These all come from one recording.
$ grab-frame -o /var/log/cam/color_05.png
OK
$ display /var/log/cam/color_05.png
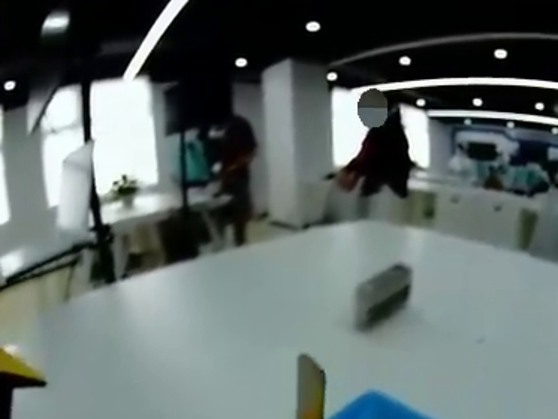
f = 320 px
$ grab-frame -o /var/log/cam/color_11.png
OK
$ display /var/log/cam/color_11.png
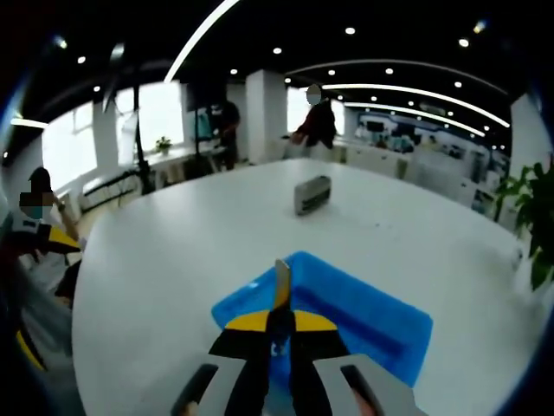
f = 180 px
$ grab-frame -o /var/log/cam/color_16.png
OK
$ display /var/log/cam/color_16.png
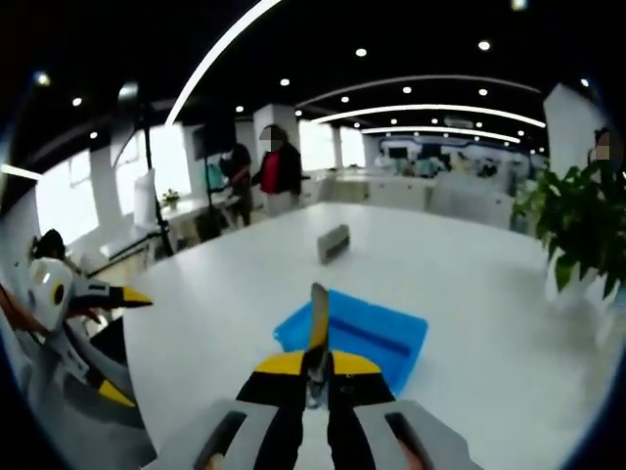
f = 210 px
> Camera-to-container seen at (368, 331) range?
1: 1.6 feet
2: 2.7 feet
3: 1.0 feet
3
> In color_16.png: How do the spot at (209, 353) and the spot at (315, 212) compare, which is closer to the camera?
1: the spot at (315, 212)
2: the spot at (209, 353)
2
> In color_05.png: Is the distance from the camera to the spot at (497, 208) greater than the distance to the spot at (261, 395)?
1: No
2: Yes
2
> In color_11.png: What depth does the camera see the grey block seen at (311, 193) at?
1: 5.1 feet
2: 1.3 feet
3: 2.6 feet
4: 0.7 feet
2
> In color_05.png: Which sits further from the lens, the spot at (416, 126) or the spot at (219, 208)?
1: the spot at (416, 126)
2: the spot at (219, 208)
1
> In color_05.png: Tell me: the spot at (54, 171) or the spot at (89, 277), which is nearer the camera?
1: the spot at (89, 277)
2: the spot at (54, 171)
1
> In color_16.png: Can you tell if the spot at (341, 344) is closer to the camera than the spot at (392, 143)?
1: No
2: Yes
2
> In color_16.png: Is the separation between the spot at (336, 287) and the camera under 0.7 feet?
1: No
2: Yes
1
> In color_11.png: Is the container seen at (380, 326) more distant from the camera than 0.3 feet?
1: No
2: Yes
2
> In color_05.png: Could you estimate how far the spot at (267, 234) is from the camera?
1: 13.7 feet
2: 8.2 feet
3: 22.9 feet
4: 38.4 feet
1
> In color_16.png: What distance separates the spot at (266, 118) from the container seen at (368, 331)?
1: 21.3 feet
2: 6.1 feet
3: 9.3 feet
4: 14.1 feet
4
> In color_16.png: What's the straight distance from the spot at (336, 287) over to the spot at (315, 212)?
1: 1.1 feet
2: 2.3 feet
2
